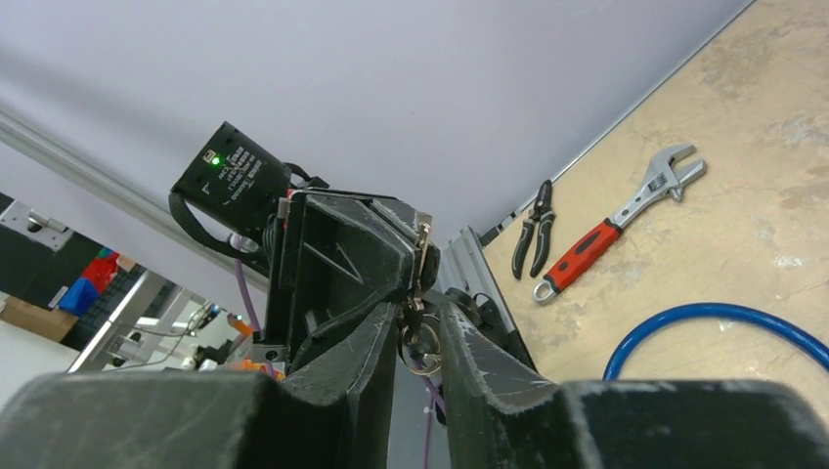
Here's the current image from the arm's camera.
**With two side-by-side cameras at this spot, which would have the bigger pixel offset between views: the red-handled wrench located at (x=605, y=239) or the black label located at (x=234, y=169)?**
the black label

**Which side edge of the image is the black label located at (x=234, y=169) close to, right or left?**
left

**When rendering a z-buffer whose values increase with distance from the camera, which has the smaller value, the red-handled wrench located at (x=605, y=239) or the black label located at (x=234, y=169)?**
the black label

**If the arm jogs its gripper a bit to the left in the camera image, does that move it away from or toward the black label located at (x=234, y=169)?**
toward

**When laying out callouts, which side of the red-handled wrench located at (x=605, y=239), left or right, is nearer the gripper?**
left

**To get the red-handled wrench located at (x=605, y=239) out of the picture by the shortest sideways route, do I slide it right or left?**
right

